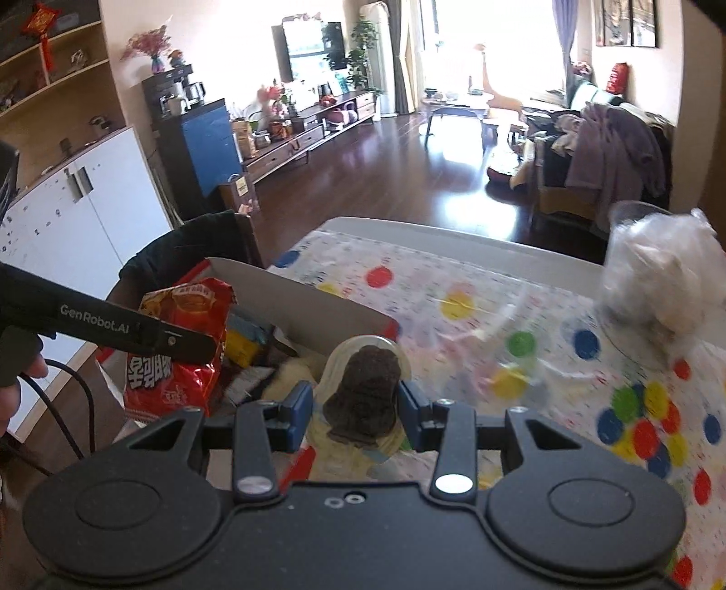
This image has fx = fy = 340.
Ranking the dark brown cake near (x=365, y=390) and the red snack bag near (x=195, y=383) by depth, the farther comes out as the red snack bag.
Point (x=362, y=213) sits 2.24 m from the camera.
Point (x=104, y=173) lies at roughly 1.33 m from the camera.
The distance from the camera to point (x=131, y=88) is 1.49 m.
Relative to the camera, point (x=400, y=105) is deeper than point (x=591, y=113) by 2.85 m.
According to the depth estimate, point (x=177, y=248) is 0.64 m from the camera.
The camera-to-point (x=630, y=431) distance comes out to 0.27 m.
